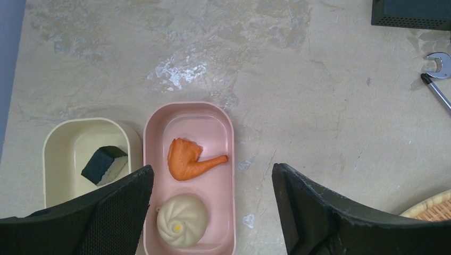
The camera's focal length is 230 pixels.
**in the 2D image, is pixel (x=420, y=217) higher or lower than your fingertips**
lower

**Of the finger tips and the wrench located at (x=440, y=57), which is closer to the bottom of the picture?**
the finger tips

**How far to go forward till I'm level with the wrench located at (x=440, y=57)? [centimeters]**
17.6 centimeters

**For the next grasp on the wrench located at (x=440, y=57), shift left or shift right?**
right

